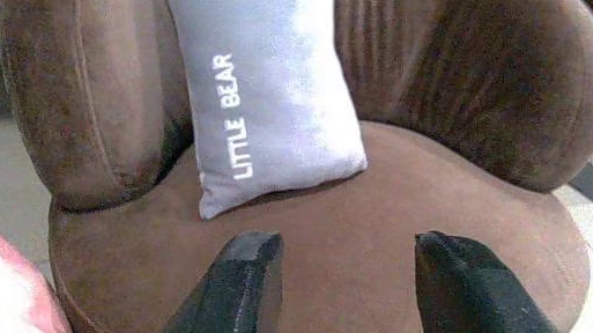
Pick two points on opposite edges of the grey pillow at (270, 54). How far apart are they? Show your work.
Real size ≈ 20.3 cm
Edge pixels: (185, 71), (335, 42)
Apparent size = √((335 - 185)² + (71 - 42)²) = 153 px
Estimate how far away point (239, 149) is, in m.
0.57
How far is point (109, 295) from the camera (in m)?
0.53
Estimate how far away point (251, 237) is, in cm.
9.3
